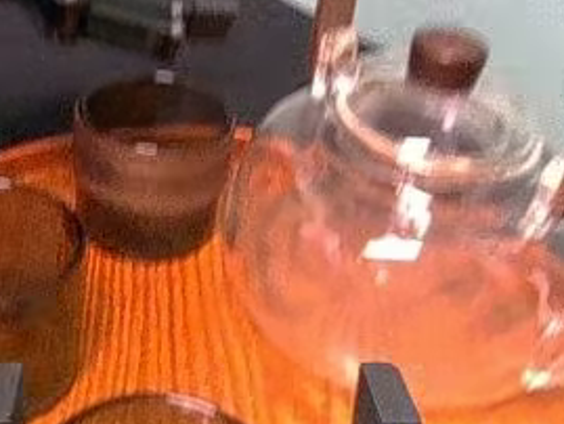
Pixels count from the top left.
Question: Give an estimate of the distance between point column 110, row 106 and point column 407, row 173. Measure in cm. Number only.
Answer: 15

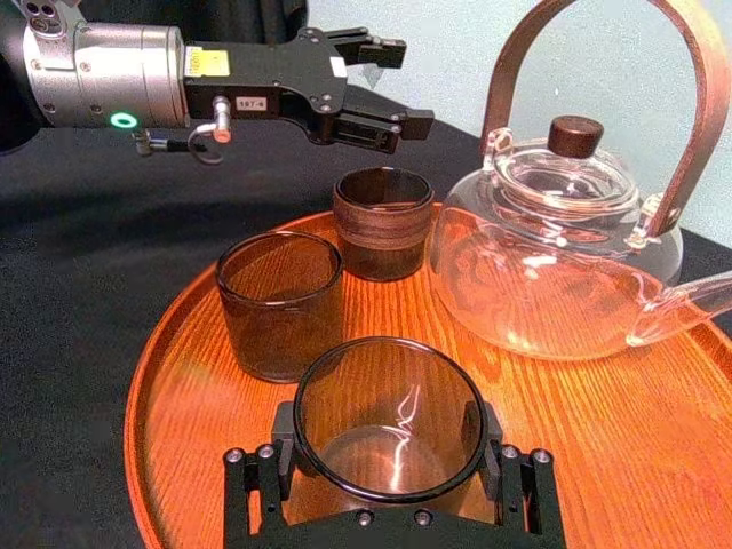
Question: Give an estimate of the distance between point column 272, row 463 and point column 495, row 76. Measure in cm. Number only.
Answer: 25

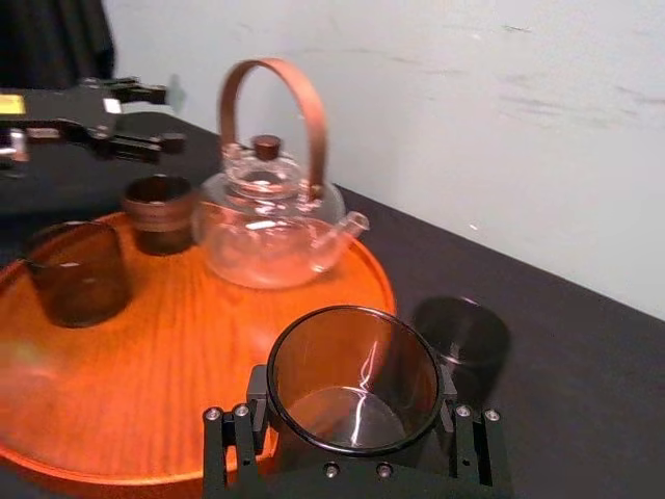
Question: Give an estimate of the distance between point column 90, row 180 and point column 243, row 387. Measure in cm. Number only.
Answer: 43

